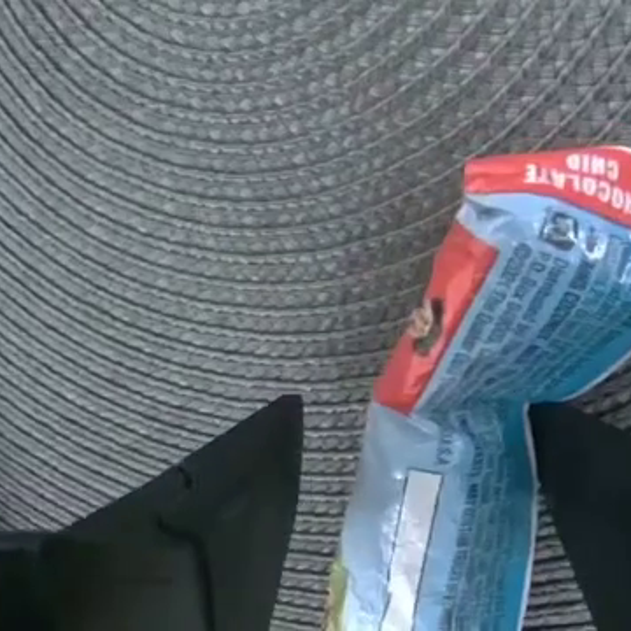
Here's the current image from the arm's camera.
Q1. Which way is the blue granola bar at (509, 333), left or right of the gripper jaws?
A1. right

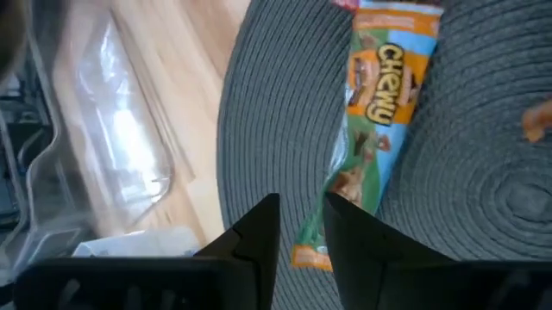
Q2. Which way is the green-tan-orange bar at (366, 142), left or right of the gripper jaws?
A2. right

